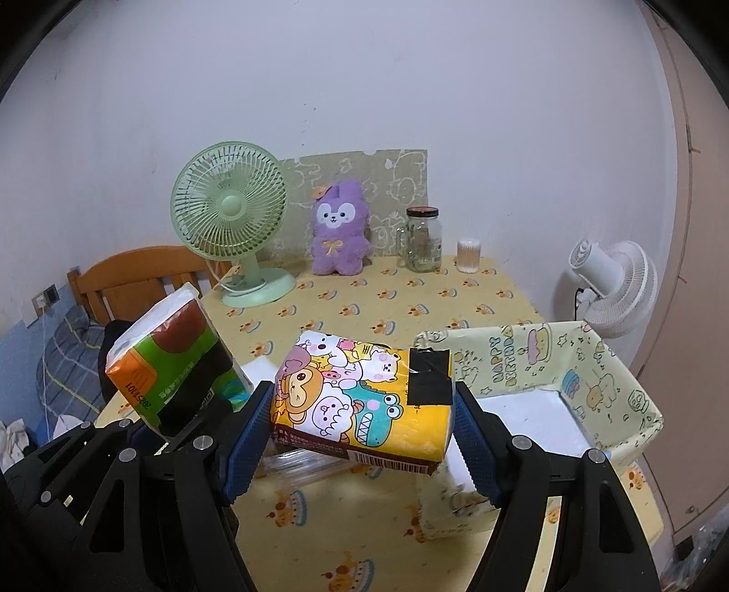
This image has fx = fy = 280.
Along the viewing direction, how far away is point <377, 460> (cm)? Around 9cm.
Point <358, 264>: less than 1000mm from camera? yep
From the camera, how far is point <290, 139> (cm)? 58cm or so.
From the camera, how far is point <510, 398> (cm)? About 27cm.
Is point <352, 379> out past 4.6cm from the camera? yep
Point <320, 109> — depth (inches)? Point <320, 109> sits about 21in away.
